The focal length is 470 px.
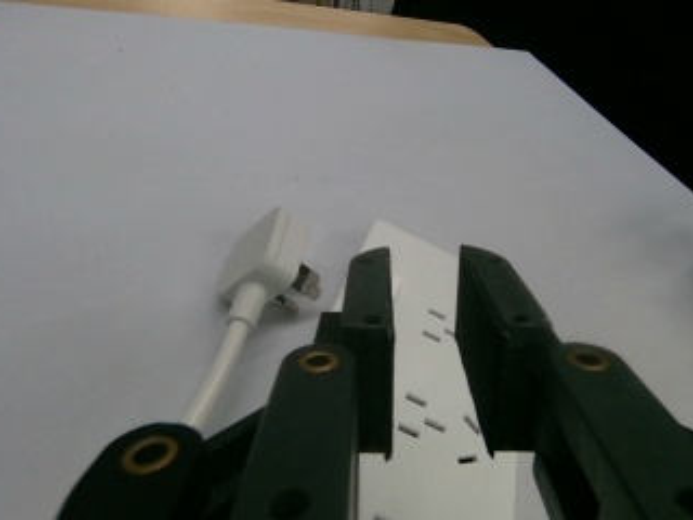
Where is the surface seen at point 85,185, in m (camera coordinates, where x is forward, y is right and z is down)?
(0.218, -0.117, -0.034)

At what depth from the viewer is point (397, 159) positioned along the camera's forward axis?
316mm

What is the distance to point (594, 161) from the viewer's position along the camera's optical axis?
16.67 inches

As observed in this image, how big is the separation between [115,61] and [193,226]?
0.452ft

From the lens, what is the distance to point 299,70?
35.1cm

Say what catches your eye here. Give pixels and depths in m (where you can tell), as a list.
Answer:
- white power strip [427, 334]: 0.191 m
- cord [219, 367]

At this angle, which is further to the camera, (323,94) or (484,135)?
(484,135)

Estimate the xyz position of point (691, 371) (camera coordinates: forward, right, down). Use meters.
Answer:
(0.268, 0.208, 0.067)

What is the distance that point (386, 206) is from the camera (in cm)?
27.8

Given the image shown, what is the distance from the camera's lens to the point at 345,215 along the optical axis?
0.261 meters

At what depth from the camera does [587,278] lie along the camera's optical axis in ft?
0.975

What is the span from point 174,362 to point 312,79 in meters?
0.247

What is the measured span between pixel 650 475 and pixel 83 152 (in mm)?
252

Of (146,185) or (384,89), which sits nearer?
(146,185)

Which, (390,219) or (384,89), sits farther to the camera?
(384,89)

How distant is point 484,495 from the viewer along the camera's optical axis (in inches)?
6.06

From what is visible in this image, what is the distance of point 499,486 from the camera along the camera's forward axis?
0.158 m
